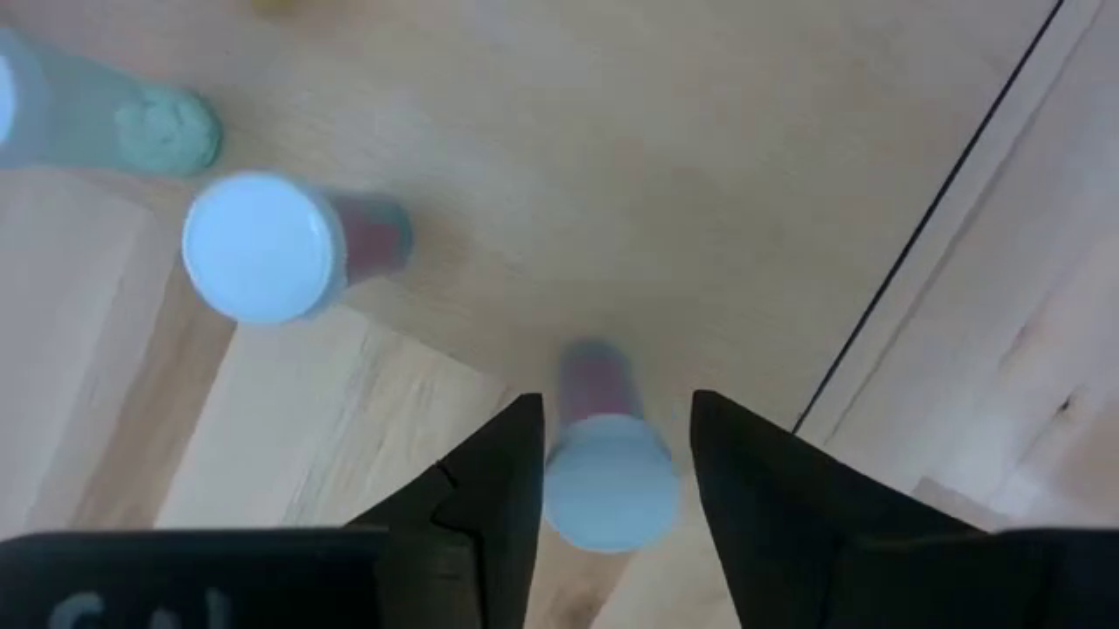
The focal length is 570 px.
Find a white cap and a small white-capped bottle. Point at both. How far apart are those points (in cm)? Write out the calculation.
White cap: pixel (263, 229), depth ≈ 9.1 cm
Small white-capped bottle: pixel (88, 116), depth ≈ 9.5 cm
Difference in the image plane ≈ 3.8 cm
Depth difference = 9.5 − 9.1 = 0.4 cm
Straight-line distance = √(difference in the image plane² + depth difference²) = √(3.8² + 0.4²) = 3.8 cm
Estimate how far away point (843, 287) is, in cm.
15.4
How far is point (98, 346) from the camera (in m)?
0.20
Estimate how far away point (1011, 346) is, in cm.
20.3
